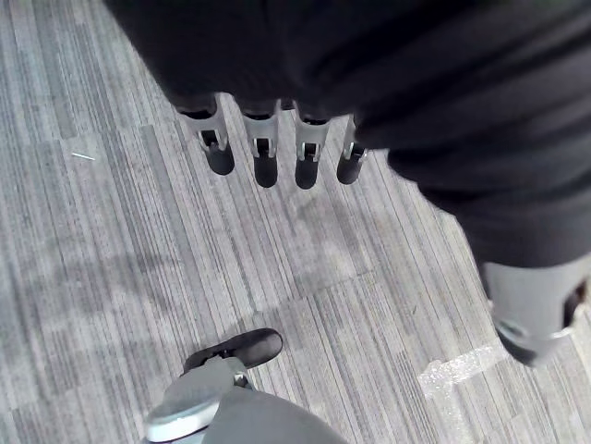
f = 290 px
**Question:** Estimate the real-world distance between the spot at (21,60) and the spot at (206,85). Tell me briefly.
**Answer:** Somewhere around 80.1 centimeters.

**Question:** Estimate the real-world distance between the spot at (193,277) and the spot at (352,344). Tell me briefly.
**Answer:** Somewhere around 35.3 centimeters.

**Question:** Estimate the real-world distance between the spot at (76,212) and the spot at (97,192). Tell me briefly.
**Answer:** Somewhere around 5.3 centimeters.

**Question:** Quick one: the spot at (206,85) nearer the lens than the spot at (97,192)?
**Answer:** yes

